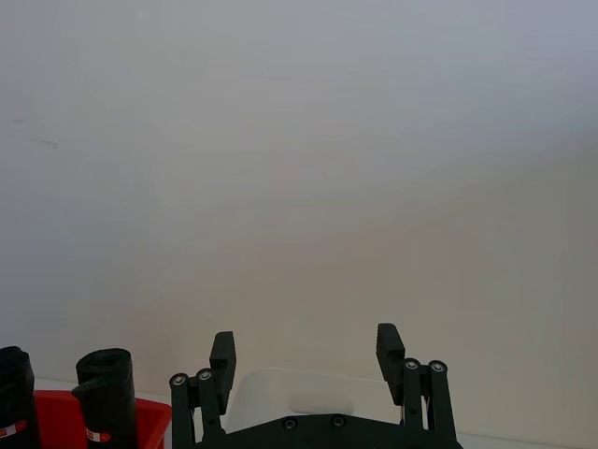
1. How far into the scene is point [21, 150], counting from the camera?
About 45.7 cm.
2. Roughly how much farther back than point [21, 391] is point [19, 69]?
Roughly 8.6 cm farther from the camera.
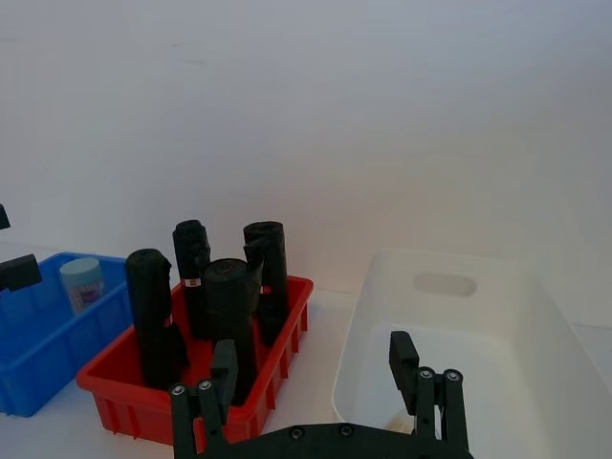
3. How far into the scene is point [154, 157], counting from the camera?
About 62.2 cm.
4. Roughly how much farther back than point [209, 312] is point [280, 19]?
Roughly 14.3 cm farther from the camera.
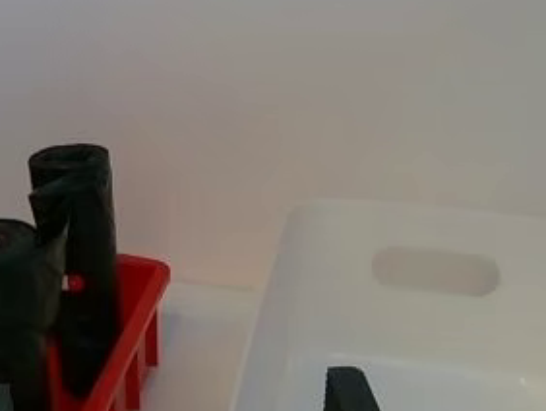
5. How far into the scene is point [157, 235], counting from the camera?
About 61.7 cm.
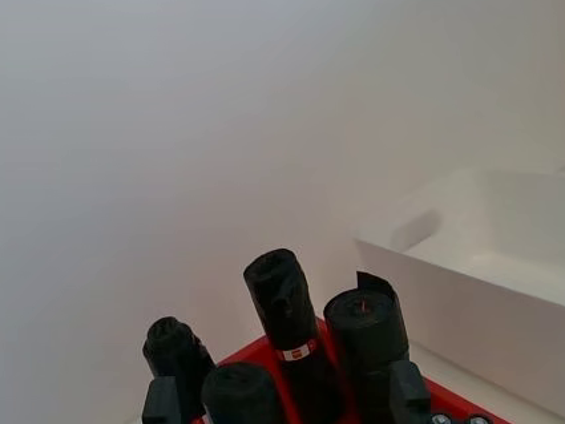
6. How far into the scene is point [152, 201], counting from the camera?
About 50.2 cm.
